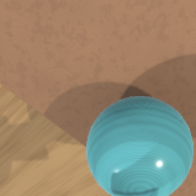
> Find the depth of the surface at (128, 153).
0.120 metres
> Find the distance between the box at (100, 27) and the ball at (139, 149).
0.063 metres
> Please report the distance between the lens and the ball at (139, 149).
0.119 metres
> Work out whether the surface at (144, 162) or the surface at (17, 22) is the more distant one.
The surface at (17, 22)
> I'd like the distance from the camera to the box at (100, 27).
0.145 metres
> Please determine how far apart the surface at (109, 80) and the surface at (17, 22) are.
0.052 metres
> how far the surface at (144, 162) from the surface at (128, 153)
0.008 metres
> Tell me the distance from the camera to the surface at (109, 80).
0.159 metres
